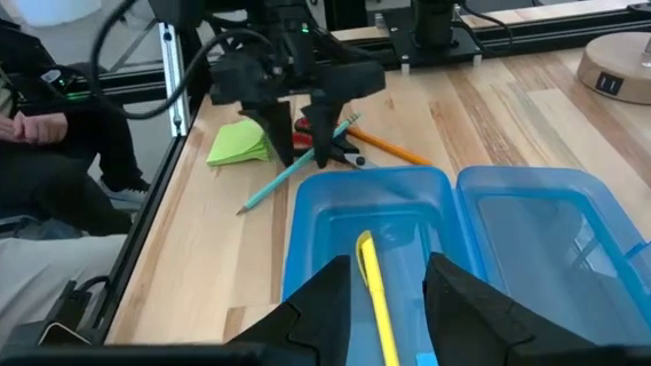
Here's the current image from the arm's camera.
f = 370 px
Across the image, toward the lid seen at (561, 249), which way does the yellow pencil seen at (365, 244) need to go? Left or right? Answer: right
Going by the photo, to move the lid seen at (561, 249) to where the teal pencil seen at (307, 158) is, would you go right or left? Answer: left
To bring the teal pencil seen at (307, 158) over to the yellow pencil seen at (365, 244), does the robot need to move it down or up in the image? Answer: down
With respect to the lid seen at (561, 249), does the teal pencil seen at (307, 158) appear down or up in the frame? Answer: up
